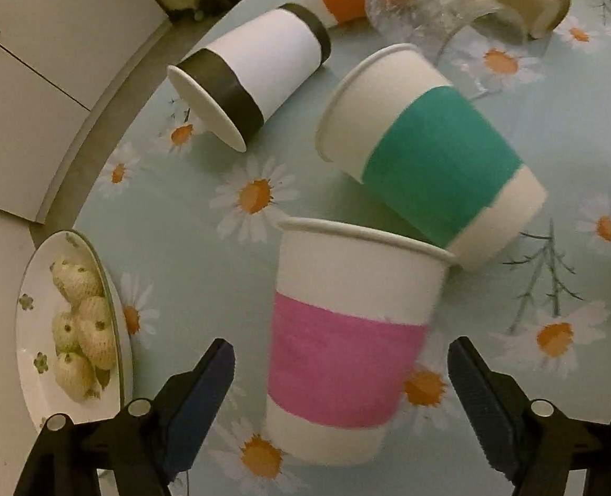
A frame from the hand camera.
Give me the range from the camera to the spot at (119, 284).
=> 22.7 cm from the camera.
Which is farther out, the spot at (262, 145) or the spot at (516, 328)?
=> I think the spot at (262, 145).
Work out how far the spot at (248, 81) is from the camera's viewpoint.
=> 16.4 cm, roughly.
How far off is the spot at (461, 44) from the spot at (262, 145)?
=> They're about 16.4 cm apart.
